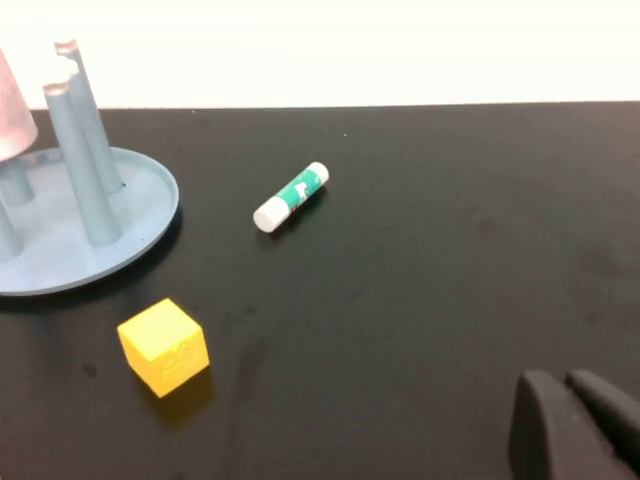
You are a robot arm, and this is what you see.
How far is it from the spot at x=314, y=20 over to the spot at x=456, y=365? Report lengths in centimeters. 38.1 cm
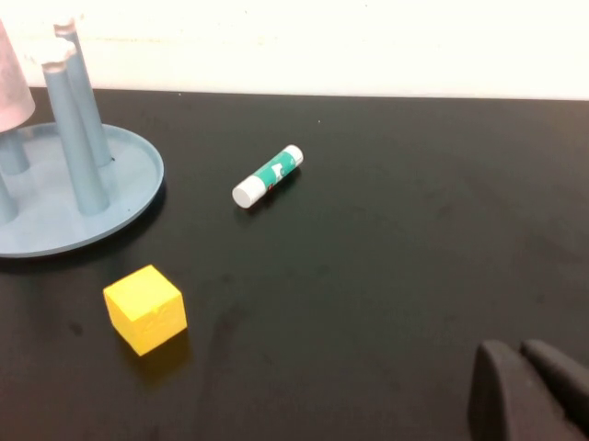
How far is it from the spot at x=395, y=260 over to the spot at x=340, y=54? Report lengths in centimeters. 29.4 cm
